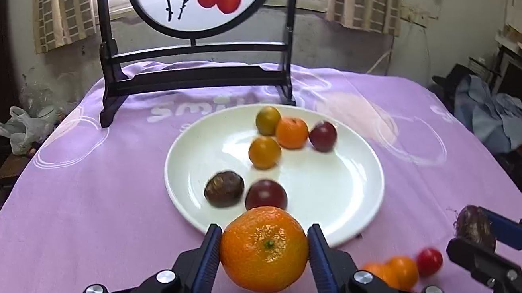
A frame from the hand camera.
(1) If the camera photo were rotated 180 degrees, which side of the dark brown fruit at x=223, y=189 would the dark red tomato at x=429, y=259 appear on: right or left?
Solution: left
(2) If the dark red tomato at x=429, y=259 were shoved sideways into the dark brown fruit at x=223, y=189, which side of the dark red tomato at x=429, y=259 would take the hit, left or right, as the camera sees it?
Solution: left
